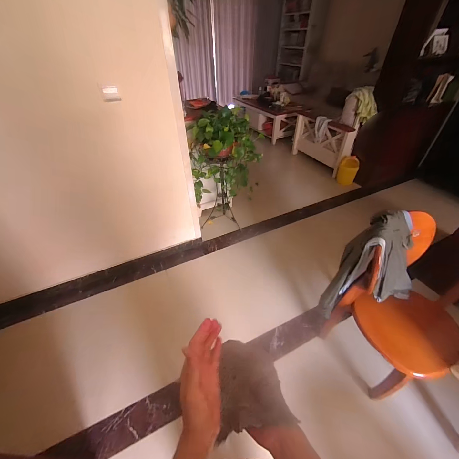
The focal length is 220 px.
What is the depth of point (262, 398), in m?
0.352
